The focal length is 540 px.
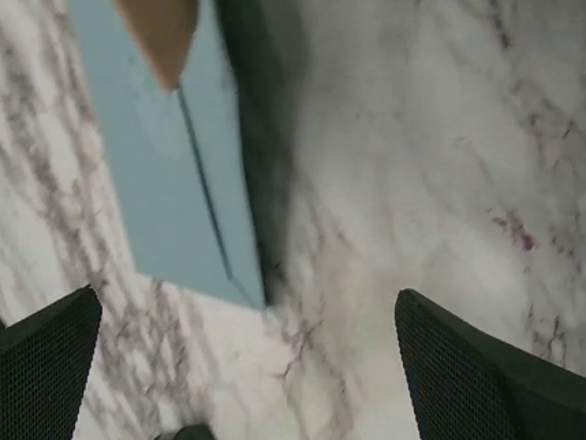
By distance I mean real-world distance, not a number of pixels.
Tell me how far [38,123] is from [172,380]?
0.644ft

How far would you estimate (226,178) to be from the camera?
0.248 m

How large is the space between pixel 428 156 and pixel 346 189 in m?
0.037

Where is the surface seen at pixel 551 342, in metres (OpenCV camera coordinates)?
(0.082, 0.039, 0.172)

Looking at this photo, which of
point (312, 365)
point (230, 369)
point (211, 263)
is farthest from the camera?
point (230, 369)

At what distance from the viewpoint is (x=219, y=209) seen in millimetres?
260

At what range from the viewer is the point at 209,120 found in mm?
242

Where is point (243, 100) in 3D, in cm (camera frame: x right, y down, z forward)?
(-2.1, -5.0, 22.5)

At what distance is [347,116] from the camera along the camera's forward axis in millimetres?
194

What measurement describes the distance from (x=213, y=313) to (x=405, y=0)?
190 mm

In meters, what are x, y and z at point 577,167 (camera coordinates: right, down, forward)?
(0.079, -0.015, 0.151)

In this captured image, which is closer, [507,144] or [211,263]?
[507,144]

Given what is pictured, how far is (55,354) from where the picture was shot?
0.117 m

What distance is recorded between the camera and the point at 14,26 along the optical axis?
1.099ft

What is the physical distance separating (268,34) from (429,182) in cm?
8.3

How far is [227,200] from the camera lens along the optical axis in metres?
0.253

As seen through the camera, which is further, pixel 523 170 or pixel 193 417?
pixel 193 417

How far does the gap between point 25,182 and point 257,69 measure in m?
0.273

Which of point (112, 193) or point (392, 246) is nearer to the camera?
point (392, 246)

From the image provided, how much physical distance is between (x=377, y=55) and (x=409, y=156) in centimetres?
3.5

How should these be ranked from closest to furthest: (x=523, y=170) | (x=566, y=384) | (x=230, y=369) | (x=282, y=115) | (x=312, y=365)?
(x=566, y=384) → (x=523, y=170) → (x=282, y=115) → (x=312, y=365) → (x=230, y=369)

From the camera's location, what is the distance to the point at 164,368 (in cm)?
35.4

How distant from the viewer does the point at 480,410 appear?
0.303 feet
